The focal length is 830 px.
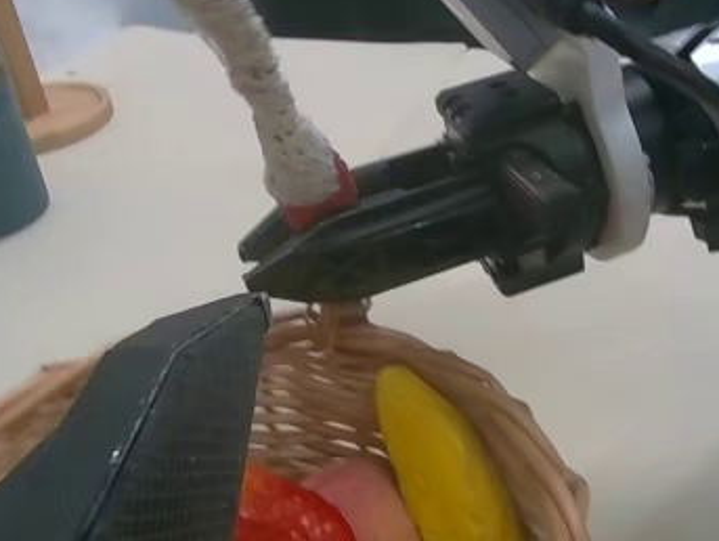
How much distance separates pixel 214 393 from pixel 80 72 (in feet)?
2.553

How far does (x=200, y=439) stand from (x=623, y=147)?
183 millimetres

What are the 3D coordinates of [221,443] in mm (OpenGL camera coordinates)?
(-14, -17, -85)

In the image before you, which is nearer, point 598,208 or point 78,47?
point 598,208

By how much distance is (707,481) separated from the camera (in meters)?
0.325

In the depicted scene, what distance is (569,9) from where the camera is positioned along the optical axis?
0.662ft

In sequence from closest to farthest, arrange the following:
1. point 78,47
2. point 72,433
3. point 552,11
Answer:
1. point 72,433
2. point 552,11
3. point 78,47

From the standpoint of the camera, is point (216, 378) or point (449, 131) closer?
point (216, 378)

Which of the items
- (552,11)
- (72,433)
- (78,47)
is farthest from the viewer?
(78,47)

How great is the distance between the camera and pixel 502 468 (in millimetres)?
259

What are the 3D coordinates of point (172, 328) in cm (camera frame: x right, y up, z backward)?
(-1.8, -0.6, -8.6)

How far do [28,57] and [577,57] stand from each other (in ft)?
1.843

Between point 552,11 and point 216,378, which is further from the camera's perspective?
point 552,11

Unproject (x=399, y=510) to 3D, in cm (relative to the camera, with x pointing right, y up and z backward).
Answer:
(1.4, -8.1, -28.0)

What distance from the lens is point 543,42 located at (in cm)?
22.1

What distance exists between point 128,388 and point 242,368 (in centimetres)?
2.1

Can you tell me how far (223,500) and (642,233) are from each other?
0.191 meters

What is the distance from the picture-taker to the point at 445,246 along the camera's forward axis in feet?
0.791

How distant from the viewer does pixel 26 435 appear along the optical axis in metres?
0.283

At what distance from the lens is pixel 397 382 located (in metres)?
0.284

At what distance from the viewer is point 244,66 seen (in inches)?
7.60

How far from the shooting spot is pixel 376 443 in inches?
12.12
